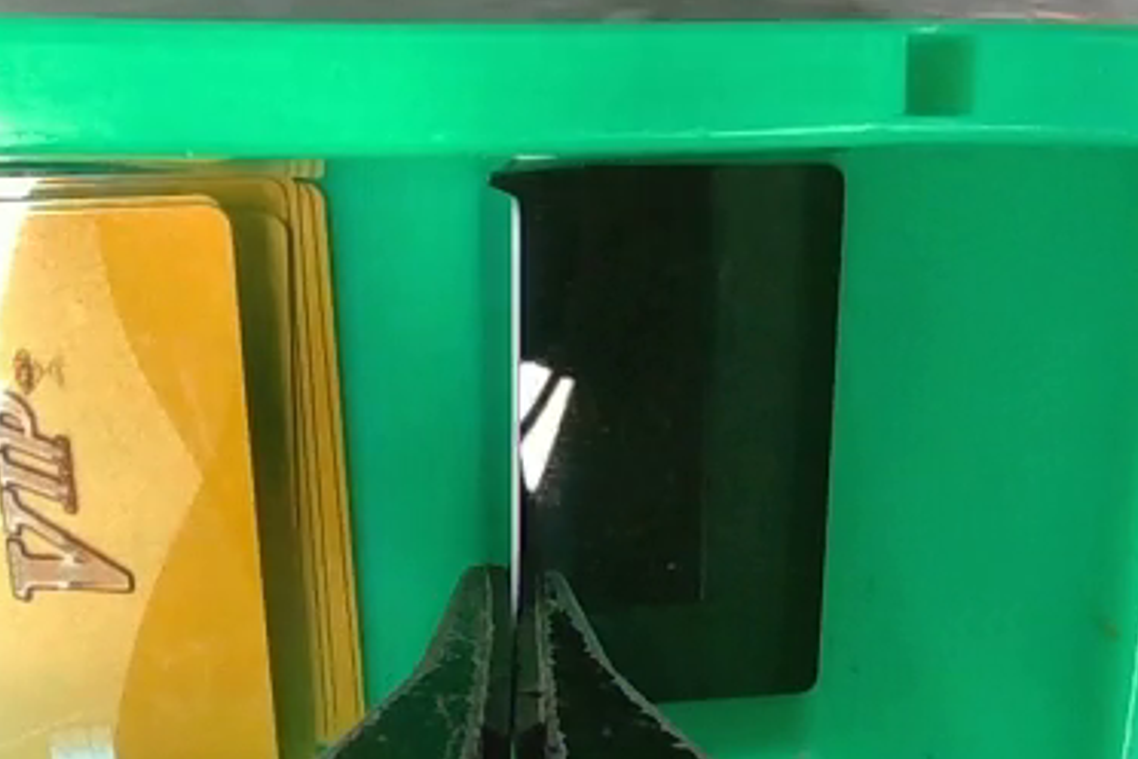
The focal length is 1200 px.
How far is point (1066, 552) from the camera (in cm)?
13.9
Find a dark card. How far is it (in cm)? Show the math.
Pixel: (674, 408)
Edge pixels: (521, 433), (830, 433)
Span in the image = 830 - 521 = 309 px
Real span ≈ 4.8 cm
Distance from the camera = focal length * real span / span in the image = 1200 * 4.8 / 309 = 18.6 cm
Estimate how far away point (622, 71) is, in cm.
10.1
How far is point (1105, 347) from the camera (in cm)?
12.9
